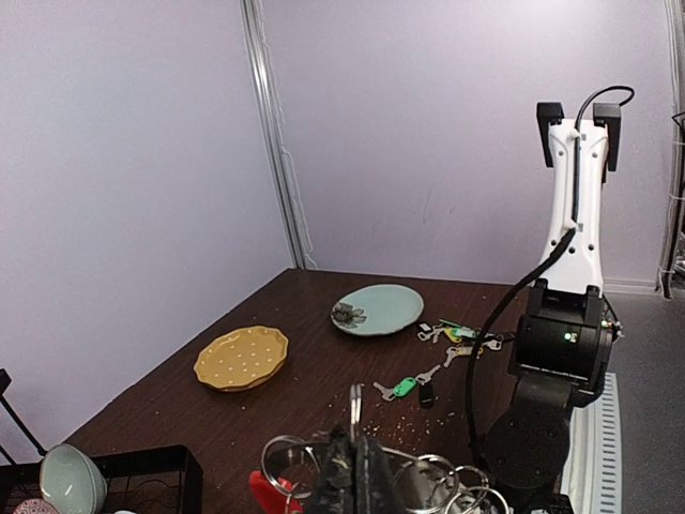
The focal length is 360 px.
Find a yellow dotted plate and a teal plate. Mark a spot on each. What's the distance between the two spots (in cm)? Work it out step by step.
Yellow dotted plate: at (241, 359), depth ≈ 67.4 cm
Teal plate: at (379, 310), depth ≈ 77.5 cm
Offset in the image plane ≈ 29.2 cm
Depth offset = 77.5 - 67.4 = 10.1 cm
Distance = √(offset in the image plane² + depth offset²) = √(29.2² + 10.1²) = 30.9 cm
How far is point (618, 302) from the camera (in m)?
0.622
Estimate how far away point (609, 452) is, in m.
0.344
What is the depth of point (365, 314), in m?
0.767
